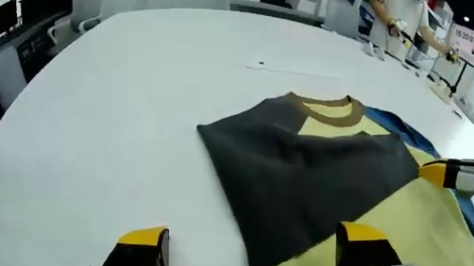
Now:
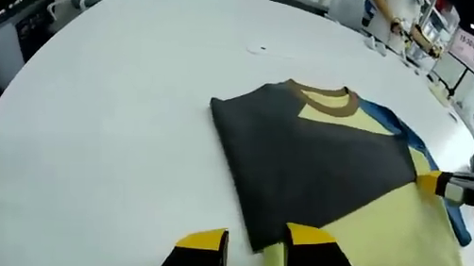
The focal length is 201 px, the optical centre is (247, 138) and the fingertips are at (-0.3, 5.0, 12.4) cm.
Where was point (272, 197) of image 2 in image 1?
[272, 214]
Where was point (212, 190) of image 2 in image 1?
[208, 212]
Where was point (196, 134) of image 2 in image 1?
[191, 156]
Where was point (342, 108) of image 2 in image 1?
[346, 117]
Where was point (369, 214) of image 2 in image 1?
[380, 222]
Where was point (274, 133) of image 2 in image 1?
[275, 149]
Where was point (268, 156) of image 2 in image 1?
[269, 173]
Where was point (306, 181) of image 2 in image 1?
[311, 196]
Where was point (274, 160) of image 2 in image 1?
[276, 177]
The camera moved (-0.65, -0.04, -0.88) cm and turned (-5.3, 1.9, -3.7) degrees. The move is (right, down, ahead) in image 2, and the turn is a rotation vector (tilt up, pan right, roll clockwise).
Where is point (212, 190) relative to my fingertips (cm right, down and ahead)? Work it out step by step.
In image 1: (208, 212)
Lens distortion: too large to triangulate
Depth by eye ≈ 15.3 cm
Right of the camera = (x - centre x) · depth / focal length = (212 - 247) · 15.3 / 201 = -2.7 cm
Down from the camera = (y - centre y) · depth / focal length = (190 - 138) · 15.3 / 201 = 4.0 cm
From the fingertips = (right, down, depth) - fingertips = (-2.7, 4.0, 15.3) - (-0.3, 5.0, 12.4) = (-2.4, -1.0, 2.9) cm
Would closing now pinch that exact spot? no
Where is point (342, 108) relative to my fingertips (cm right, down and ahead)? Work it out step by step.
In image 1: (346, 117)
Lens distortion: too large to triangulate
Depth by eye ≈ 27.7 cm
Right of the camera ≈ 14.4 cm
Down from the camera ≈ -4.7 cm
From the fingertips = (right, down, depth) - fingertips = (14.4, -4.7, 27.7) - (-0.3, 5.0, 12.4) = (14.7, -9.7, 15.3) cm
Would closing now pinch that exact spot? no
